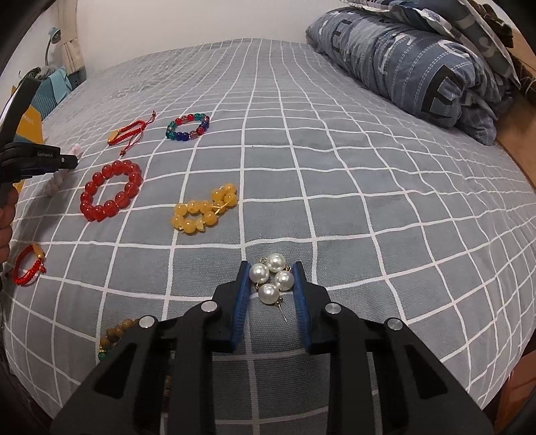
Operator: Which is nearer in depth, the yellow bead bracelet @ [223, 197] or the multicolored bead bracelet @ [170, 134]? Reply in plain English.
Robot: Looks like the yellow bead bracelet.
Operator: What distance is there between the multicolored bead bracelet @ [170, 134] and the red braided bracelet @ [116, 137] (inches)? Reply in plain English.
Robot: The distance is about 4.3 inches.
